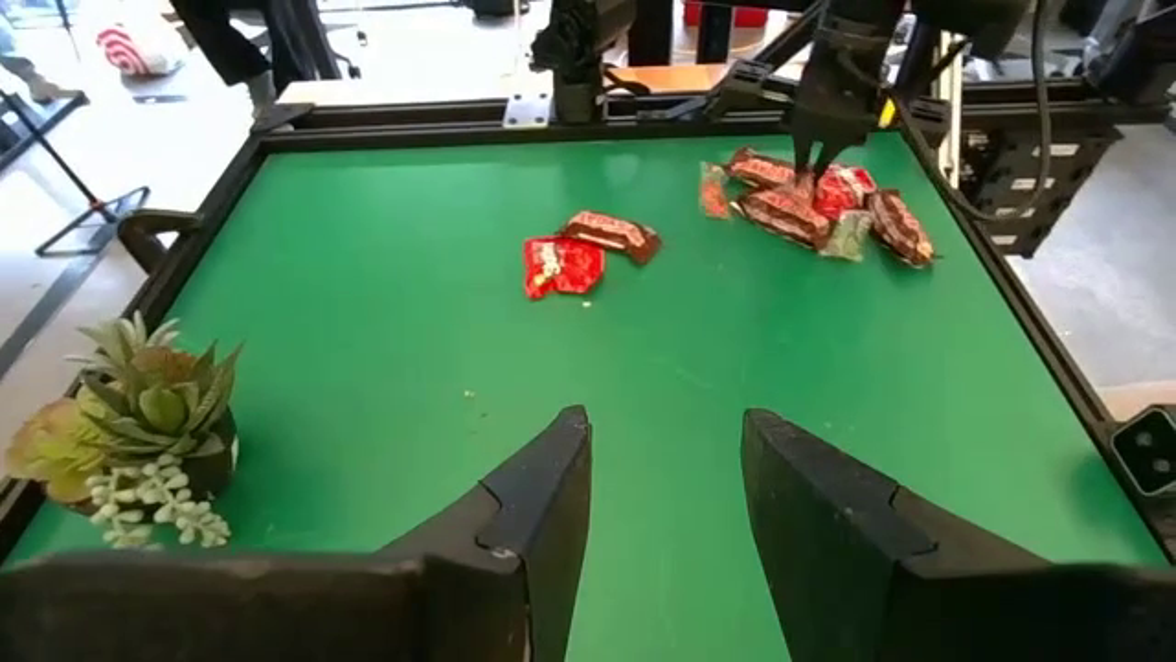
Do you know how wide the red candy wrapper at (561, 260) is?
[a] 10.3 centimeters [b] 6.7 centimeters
[b]
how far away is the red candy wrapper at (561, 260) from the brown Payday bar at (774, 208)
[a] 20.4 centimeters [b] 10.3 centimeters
[a]
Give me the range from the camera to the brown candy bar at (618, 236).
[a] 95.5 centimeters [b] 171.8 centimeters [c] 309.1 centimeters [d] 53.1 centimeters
[d]
